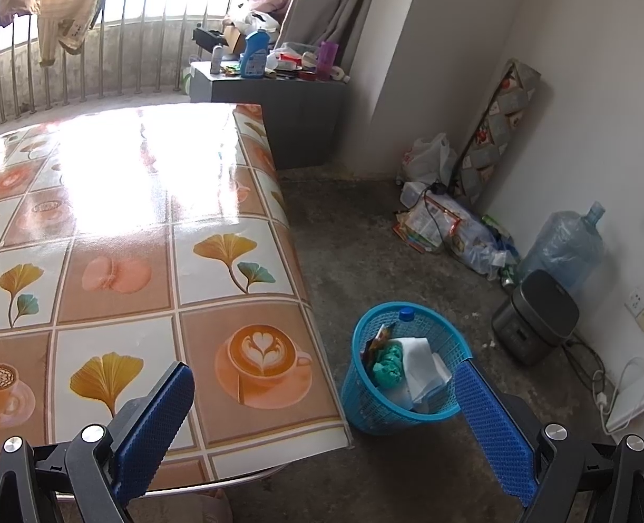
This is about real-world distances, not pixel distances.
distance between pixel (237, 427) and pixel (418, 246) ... 1.091 m
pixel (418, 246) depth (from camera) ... 1.162 m
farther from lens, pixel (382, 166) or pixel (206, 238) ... pixel (382, 166)
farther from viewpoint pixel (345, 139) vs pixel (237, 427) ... pixel (345, 139)
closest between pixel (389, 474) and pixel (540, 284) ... pixel (389, 474)
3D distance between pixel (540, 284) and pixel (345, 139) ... 1.013 m
